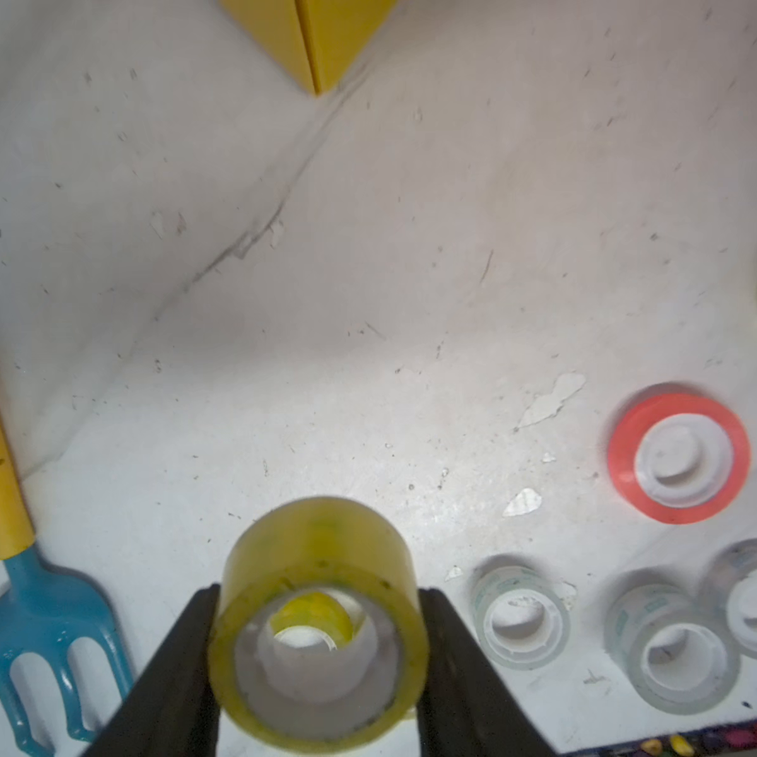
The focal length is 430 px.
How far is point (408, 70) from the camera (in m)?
0.181
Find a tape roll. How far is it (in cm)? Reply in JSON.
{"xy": [311, 700], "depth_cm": 8.5}
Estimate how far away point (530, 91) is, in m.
0.178
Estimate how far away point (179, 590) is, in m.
0.219
